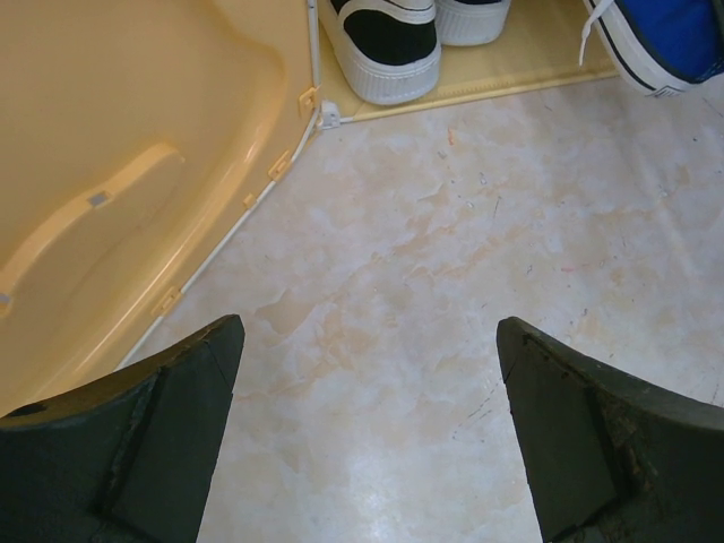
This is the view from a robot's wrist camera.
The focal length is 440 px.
In the depth comparison of the blue shoe at (x=662, y=34) and the door at (x=114, y=135), the closer one is the door.
From the black-and-white shoe at (x=390, y=40) to the bare floor at (x=454, y=283) it is 18.0 cm.
The estimated depth of the bare floor at (x=454, y=283) from the camera is 33.8 cm.
From the lens, pixel (x=74, y=71) is about 15.1 cm away.
Between the black-and-white shoe at (x=390, y=40) and pixel (x=511, y=94), the one that lies farther from the camera is pixel (x=511, y=94).
The z-distance from the camera to pixel (x=358, y=49) is 32.3 cm.
The distance between the camera and pixel (x=646, y=505) comes out to 6.9 cm.
